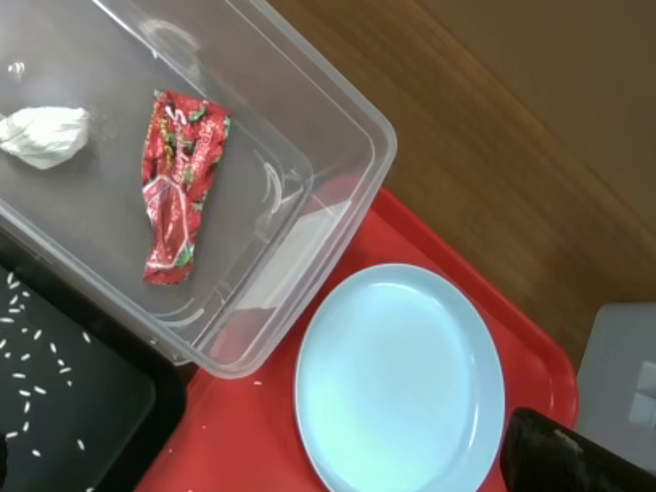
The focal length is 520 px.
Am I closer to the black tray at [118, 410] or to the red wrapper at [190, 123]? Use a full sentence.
The fingertips lie closer to one of the black tray at [118, 410] and the red wrapper: the black tray.
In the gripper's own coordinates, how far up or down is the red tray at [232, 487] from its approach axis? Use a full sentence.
The TCP, moving up or down in the end effector's frame to center on the red tray at [232, 487], needs to go 21.3 centimetres down.
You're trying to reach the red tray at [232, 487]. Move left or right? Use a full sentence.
Compared with the jaws, the red tray at [232, 487] is off to the left.
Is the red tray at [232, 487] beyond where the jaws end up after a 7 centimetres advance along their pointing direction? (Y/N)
Y
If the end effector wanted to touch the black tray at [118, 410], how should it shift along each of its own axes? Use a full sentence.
In the end effector's own frame, reaching the black tray at [118, 410] takes a move of 8.2 centimetres to the left, 15.6 centimetres down and 17.2 centimetres forward.
